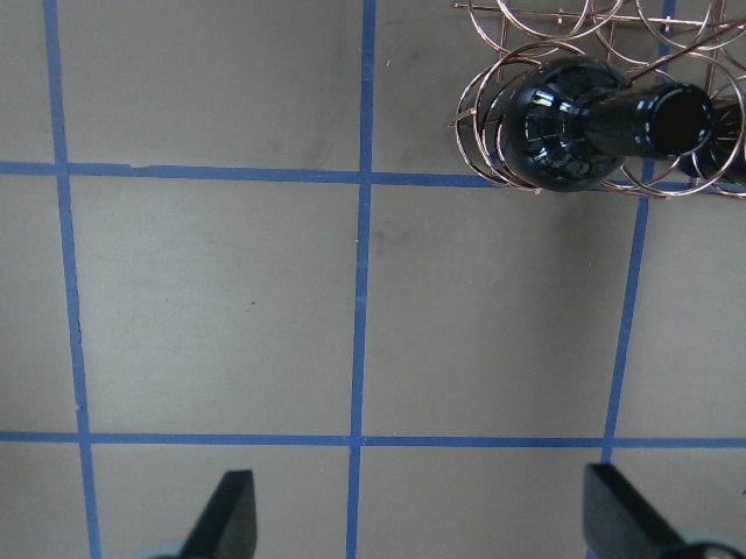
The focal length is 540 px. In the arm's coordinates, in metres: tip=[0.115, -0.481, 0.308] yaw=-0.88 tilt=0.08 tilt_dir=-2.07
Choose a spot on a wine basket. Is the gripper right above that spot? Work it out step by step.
Wine basket: at (716, 34)
Where the gripper would land: (379, 287)
Offset right in the image ≈ 0.193 m
Offset up in the image ≈ 0.170 m
Image right, in the arm's axes = (cos(yaw), sin(yaw)) = (cos(-0.88), sin(-0.88)) = (0.637, -0.771)
Image up, in the arm's axes = (-sin(yaw), cos(yaw)) = (0.771, 0.637)
Move = offset right × image right + offset up × image up = 0.193 × (0.637, -0.771) + 0.170 × (0.771, 0.637) = (0.254, -0.041) m
New position = tip + move = (0.115, -0.481) + (0.254, -0.041) = (0.369, -0.522) m
Distance to move = √(0.254² + (-0.041)²) = 0.257 m
Lined up (within 0.02 m)? 0.257 ≥ 0.02, so no
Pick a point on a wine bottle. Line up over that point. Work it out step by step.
Wine bottle: at (576, 117)
Where the gripper would land: (379, 287)
Offset right in the image ≈ 0.090 m
Offset up in the image ≈ 0.117 m
Image right, in the arm's axes = (cos(yaw), sin(yaw)) = (cos(-0.88), sin(-0.88)) = (0.637, -0.771)
Image up, in the arm's axes = (-sin(yaw), cos(yaw)) = (0.771, 0.637)
Move = offset right × image right + offset up × image up = 0.090 × (0.637, -0.771) + 0.117 × (0.771, 0.637) = (0.148, 0.005) m
New position = tip + move = (0.115, -0.481) + (0.148, 0.005) = (0.263, -0.476) m
Distance to move = √(0.148² + 0.005²) = 0.148 m
Lined up to begin with (within 0.02 m)? 0.148 ≥ 0.02, so no
